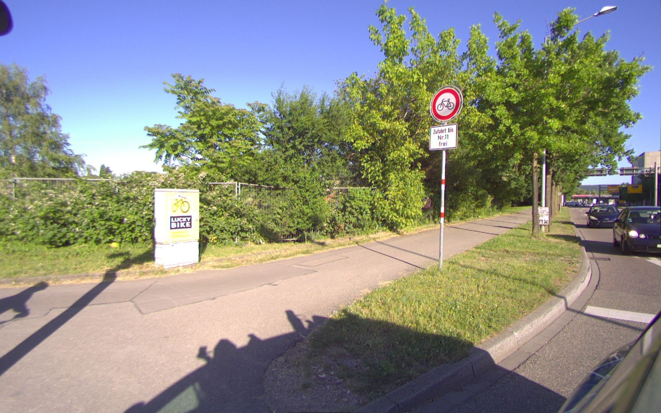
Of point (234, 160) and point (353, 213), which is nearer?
point (234, 160)

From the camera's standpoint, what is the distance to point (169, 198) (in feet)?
21.1

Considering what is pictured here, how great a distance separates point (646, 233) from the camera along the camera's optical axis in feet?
33.4

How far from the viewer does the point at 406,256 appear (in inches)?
339

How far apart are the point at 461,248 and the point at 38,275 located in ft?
32.2

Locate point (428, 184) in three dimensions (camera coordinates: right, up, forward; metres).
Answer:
(5.67, 0.95, 18.85)

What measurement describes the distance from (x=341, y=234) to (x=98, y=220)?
26.1 feet

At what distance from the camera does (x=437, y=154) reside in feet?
54.8

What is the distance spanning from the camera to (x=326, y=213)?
12.5 meters

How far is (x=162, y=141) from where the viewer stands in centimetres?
1149

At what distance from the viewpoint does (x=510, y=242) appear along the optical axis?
1121 centimetres

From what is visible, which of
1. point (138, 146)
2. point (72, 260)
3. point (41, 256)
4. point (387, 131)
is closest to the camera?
point (72, 260)

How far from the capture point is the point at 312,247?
9311 millimetres

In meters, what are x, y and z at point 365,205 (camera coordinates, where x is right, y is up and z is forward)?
(1.56, -0.11, 13.66)

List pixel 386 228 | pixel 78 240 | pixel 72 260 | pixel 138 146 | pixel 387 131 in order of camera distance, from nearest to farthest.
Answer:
pixel 72 260 → pixel 78 240 → pixel 138 146 → pixel 387 131 → pixel 386 228

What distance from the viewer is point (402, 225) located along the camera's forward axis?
13.4 m

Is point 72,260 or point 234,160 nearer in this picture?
point 72,260

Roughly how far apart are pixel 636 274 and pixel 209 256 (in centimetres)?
932

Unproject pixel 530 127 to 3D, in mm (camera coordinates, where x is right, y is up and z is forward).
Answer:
(7781, 2755, 13033)

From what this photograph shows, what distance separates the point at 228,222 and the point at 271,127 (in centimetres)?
380

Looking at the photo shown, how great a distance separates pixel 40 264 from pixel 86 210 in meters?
3.32

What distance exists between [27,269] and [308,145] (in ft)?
27.2

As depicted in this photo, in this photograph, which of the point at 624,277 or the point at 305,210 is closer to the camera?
the point at 624,277
